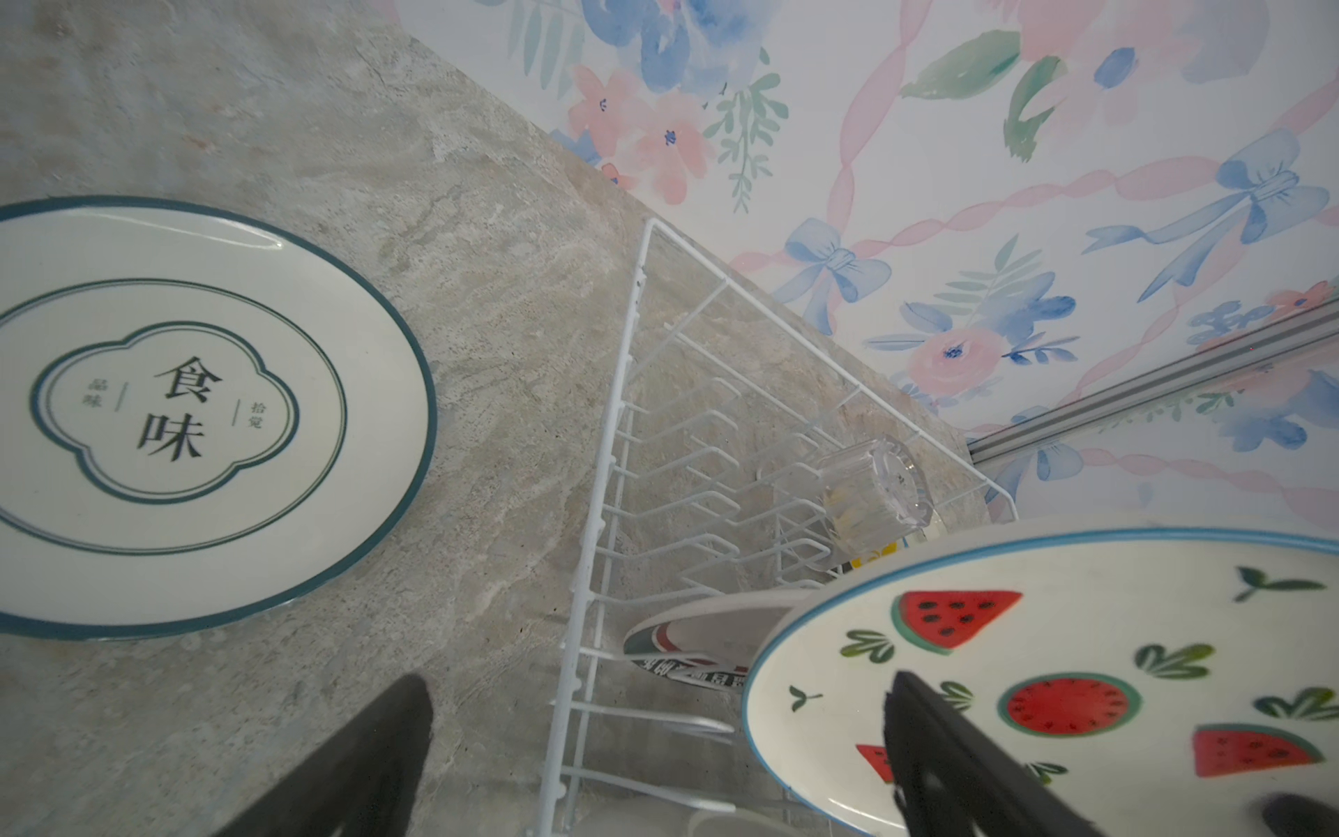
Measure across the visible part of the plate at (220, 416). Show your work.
Actual span ≈ 18.0 cm
Edges: (217, 210), (217, 624)
Span in the image = 624 - 210 = 414 px
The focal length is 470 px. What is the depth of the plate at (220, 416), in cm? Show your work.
Depth = focal length * actual span / span in the image = 470 * 18.0 / 414 = 20.4 cm
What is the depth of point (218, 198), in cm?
24.5
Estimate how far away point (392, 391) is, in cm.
24.7
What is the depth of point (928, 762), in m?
0.08
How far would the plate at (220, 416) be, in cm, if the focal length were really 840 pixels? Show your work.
Depth = focal length * actual span / span in the image = 840 * 18.0 / 414 = 36.5 cm
